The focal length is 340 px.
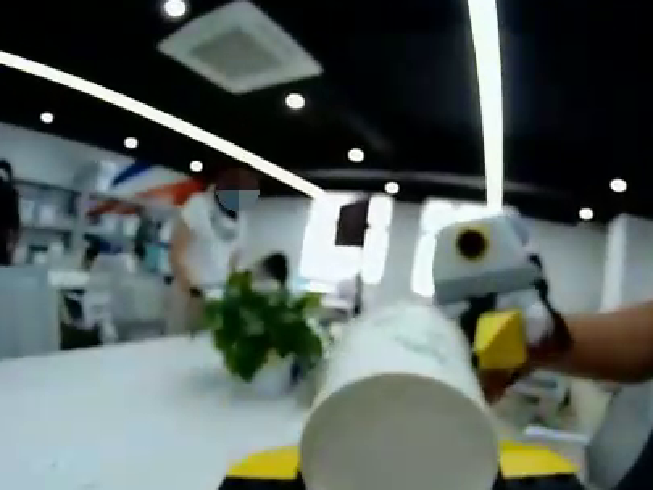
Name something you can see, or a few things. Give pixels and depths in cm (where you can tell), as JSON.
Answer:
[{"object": "white table", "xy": [34, 437]}, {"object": "potted green plant", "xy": [262, 328], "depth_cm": 76.3}, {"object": "white paper cup", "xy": [397, 450], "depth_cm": 7.9}]

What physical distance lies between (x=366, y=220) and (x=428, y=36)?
154.4 cm

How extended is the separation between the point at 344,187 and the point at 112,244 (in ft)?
13.50

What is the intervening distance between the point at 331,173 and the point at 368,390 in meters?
5.72

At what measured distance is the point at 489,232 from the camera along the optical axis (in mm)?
240

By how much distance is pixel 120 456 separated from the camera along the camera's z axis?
434 millimetres

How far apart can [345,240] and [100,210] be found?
4.17m

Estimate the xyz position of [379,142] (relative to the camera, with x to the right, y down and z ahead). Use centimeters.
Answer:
(67.3, -140.0, 449.2)

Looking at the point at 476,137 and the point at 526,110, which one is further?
the point at 476,137

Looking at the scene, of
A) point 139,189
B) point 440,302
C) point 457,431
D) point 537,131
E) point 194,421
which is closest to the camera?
point 457,431

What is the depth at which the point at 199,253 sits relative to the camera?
1545mm

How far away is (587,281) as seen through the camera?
4.38 metres

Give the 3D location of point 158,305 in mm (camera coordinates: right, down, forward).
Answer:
(-1469, 454, 2694)

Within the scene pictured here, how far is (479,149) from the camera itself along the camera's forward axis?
3966 millimetres

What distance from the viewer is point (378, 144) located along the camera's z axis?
4502 millimetres

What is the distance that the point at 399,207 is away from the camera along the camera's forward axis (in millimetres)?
5916

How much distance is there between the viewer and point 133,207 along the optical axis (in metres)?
4.92

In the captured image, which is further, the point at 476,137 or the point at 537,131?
the point at 476,137
